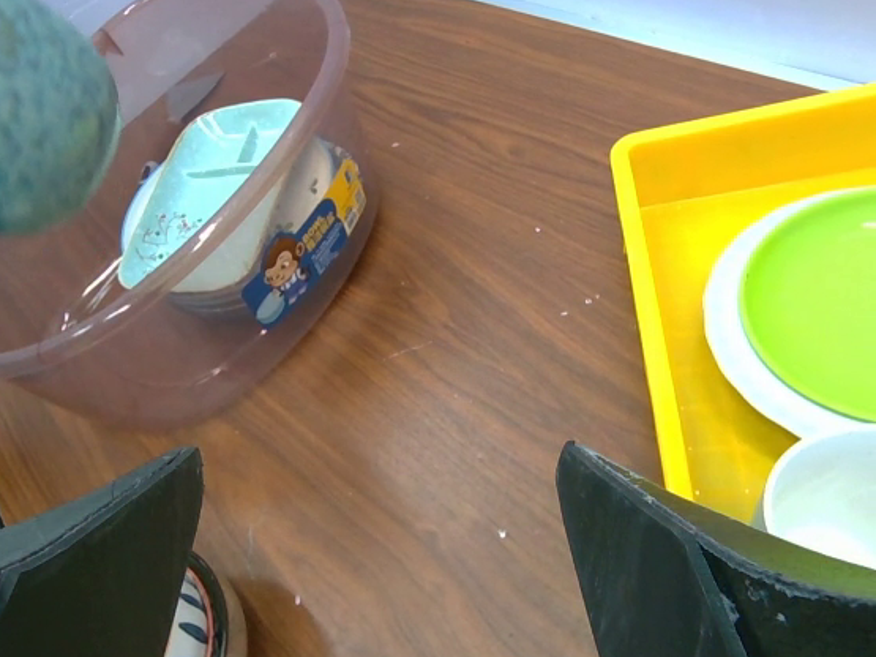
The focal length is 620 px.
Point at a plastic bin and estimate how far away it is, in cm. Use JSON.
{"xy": [35, 311], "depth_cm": 59.5}
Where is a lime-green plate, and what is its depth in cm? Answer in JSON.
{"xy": [807, 291], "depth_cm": 35.6}
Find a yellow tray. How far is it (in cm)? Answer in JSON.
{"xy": [695, 180], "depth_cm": 43.8}
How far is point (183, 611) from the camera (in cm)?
33.3
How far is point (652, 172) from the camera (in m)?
0.436
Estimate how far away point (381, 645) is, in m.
0.376
